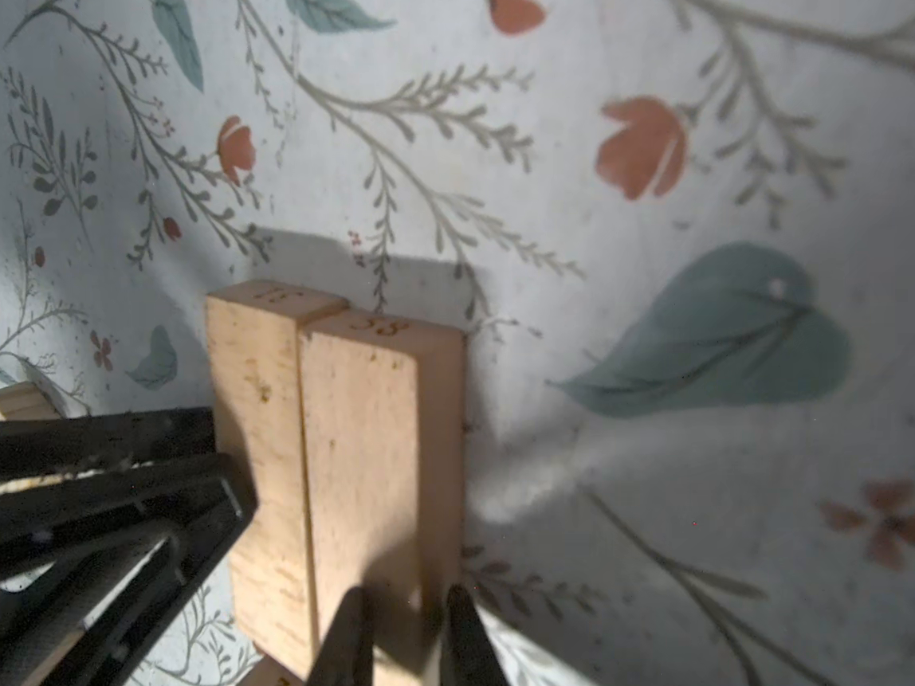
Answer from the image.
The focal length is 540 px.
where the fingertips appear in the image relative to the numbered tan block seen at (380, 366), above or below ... below
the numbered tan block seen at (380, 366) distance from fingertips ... 4 centimetres
